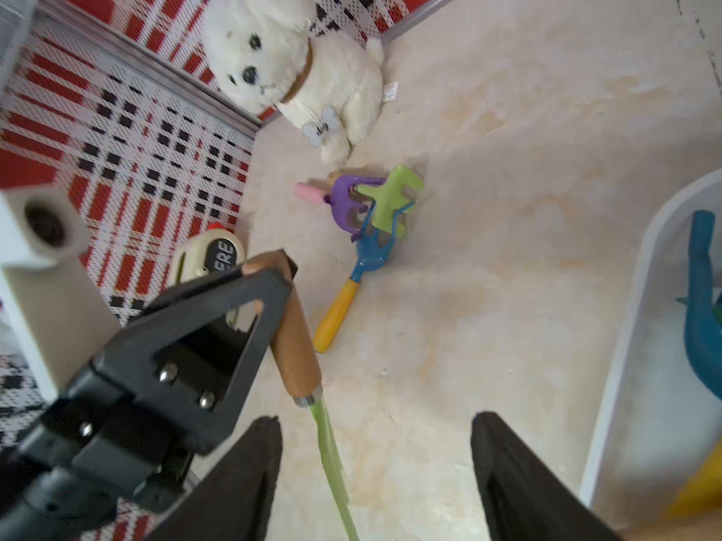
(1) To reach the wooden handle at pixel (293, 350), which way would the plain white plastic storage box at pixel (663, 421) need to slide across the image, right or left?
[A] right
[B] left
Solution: [B]
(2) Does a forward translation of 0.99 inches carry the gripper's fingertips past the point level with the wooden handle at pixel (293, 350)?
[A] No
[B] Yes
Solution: [A]
